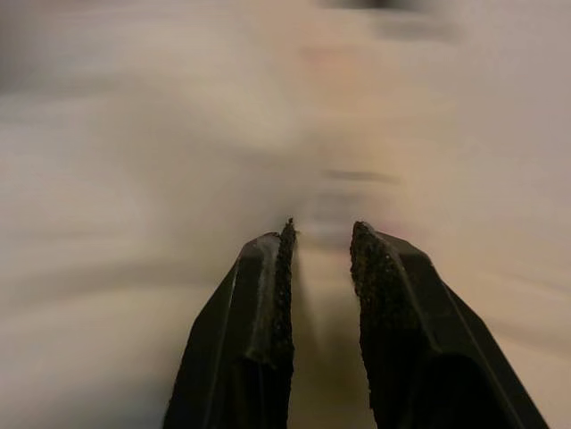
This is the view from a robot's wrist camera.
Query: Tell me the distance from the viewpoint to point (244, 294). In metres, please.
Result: I'd say 0.068 meters.
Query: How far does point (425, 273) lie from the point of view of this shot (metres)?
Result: The camera is 0.070 meters from point (425, 273).
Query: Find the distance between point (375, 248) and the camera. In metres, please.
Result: Maybe 0.085 meters.
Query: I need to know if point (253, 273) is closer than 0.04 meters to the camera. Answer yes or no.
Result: No
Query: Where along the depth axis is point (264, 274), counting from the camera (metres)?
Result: Around 0.072 meters.
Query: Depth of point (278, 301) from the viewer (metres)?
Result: Maybe 0.070 meters.
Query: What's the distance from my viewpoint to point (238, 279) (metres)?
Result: 0.071 meters or so.
